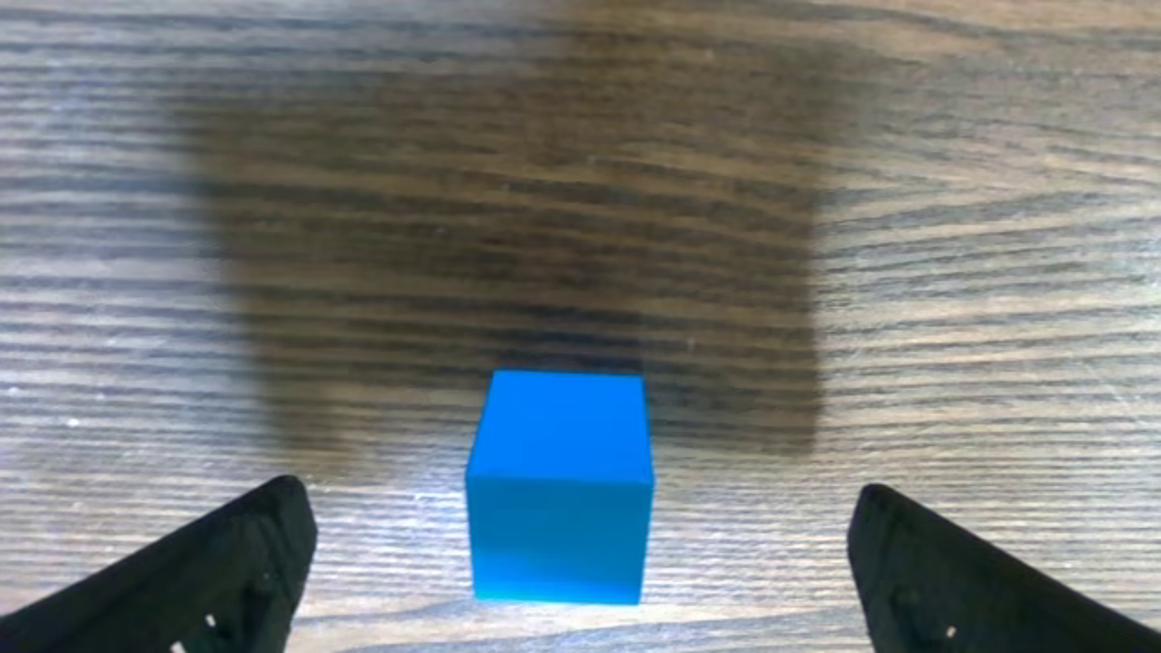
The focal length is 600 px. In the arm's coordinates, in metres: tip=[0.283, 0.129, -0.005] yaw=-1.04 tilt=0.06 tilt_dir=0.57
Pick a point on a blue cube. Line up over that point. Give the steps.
Blue cube: at (559, 485)
Going straight down, the gripper lands at: (579, 515)
Error right in the image ≈ -0.003 m
Error up in the image ≈ 0.018 m
Image right, in the arm's axes = (cos(yaw), sin(yaw)) = (cos(-1.04), sin(-1.04)) = (0.506, -0.862)
Image up, in the arm's axes = (-sin(yaw), cos(yaw)) = (0.862, 0.506)
Move = error right * image right + error up * image up = -0.003 * (0.506, -0.862) + 0.018 * (0.862, 0.506) = (0.014, 0.012) m
Target = tip + move = (0.283, 0.129) + (0.014, 0.012) = (0.297, 0.141) m
Length of the move = sqrt(0.014^2 + 0.012^2) = 0.018 m
Lined up to begin with (within 0.02 m)? 0.018 < 0.02, so yes
